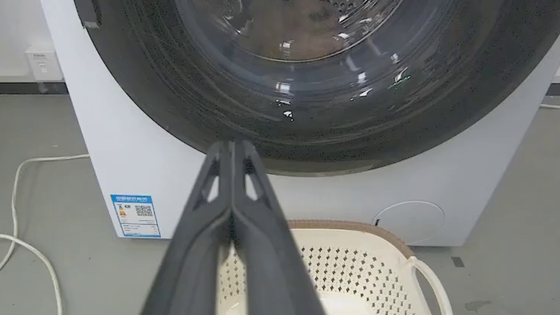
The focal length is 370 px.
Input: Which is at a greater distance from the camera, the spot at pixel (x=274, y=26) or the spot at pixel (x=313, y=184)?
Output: spot at pixel (x=313, y=184)
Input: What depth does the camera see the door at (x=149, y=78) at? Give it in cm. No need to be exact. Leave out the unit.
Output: 42
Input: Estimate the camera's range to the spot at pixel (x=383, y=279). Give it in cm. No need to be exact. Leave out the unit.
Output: 57
